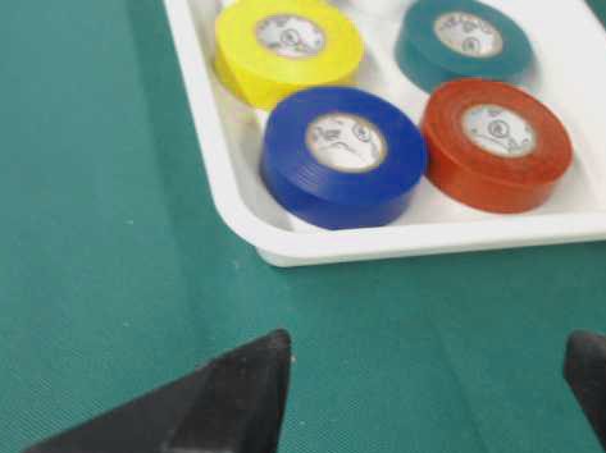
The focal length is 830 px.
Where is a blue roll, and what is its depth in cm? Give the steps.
Pixel: (343, 154)
Edge pixels: (262, 158), (425, 158)
Size in pixels = 425 - 262 = 163 px
Physical size ~ 7.4 cm
Distance = focal length * physical size / size in pixels = 830 * 7.4 / 163 = 37.7 cm
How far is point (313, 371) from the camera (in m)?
0.328
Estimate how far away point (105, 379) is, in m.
0.312
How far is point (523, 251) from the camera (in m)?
0.385
